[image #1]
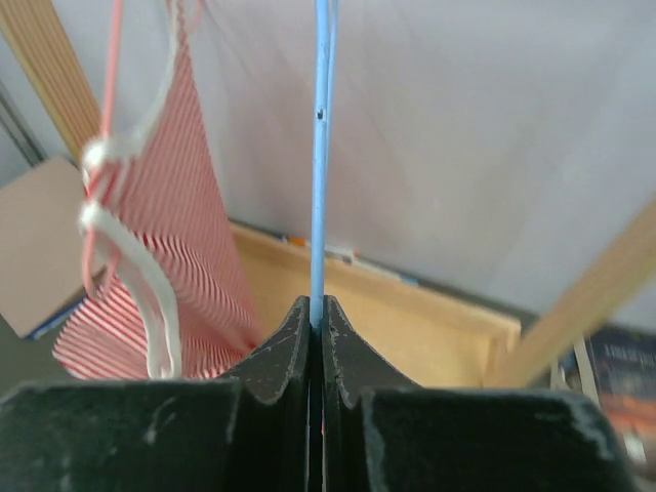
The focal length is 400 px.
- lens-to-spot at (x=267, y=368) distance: 82 millimeters
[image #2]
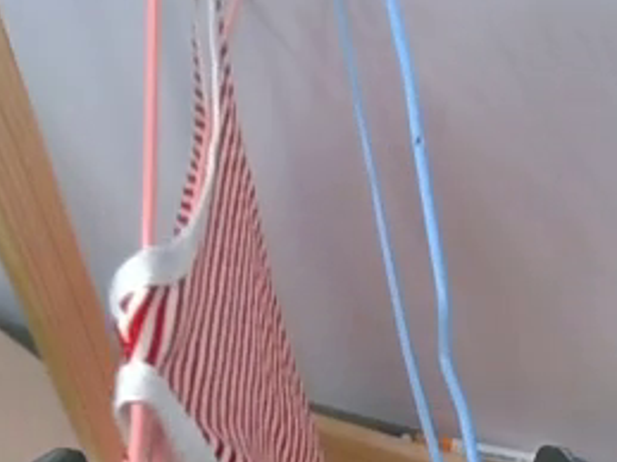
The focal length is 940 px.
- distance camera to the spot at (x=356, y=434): 703 millimeters
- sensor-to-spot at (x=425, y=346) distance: 700 millimeters
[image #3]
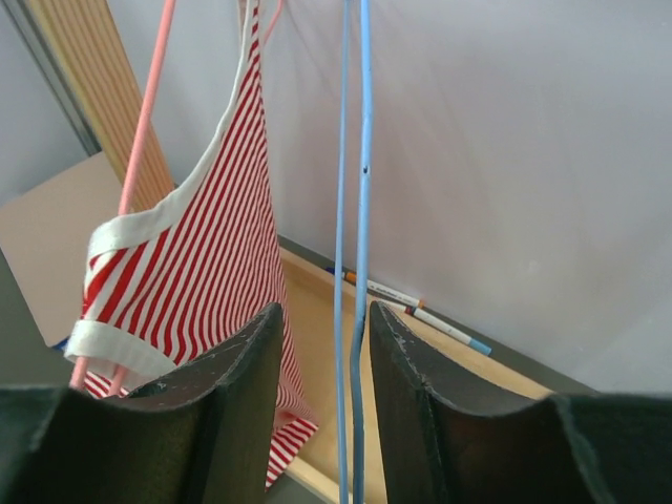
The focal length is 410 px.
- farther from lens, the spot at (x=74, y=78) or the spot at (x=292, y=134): the spot at (x=292, y=134)
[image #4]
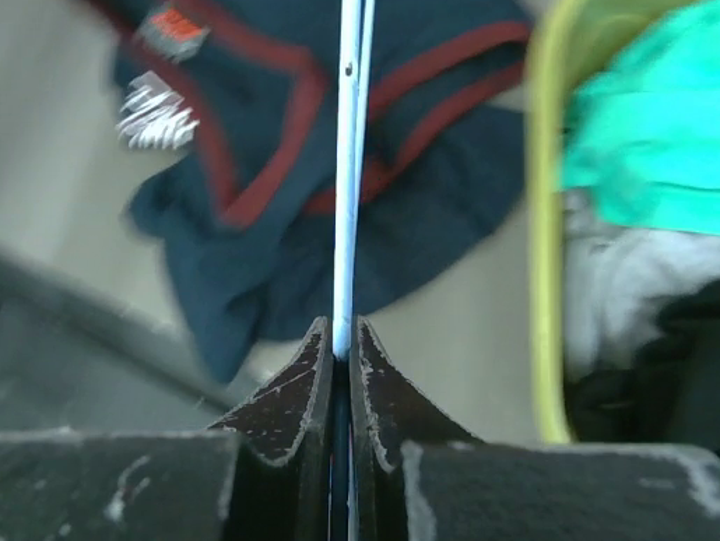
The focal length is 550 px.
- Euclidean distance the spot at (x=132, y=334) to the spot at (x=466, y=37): 362 millimeters
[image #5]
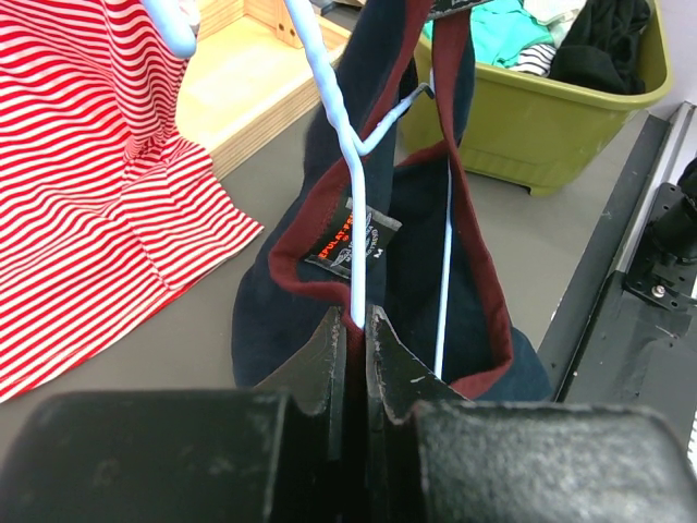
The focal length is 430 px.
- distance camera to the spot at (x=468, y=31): 171 millimeters
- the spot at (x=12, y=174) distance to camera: 392 millimeters
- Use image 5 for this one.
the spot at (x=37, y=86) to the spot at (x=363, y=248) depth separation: 252 millimeters
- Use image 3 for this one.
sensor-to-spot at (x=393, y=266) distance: 588 millimeters
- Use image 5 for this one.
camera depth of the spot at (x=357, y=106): 169 millimeters
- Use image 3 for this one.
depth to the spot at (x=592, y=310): 457 millimeters
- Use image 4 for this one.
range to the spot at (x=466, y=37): 389 millimeters
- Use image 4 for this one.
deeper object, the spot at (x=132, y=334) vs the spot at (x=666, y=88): the spot at (x=132, y=334)
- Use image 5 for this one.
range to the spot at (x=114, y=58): 315 millimeters
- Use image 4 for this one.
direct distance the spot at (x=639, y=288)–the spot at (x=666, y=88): 103 millimeters
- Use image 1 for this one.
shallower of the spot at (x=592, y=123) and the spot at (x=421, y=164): the spot at (x=592, y=123)
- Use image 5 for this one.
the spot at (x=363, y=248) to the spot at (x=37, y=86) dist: 410 millimeters
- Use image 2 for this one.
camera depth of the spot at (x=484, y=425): 725 millimeters
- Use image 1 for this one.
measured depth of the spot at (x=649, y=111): 381 millimeters
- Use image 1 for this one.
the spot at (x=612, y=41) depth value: 352 millimeters
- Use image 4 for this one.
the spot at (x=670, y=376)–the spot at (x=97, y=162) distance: 485 millimeters
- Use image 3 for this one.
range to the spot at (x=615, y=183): 347 millimeters
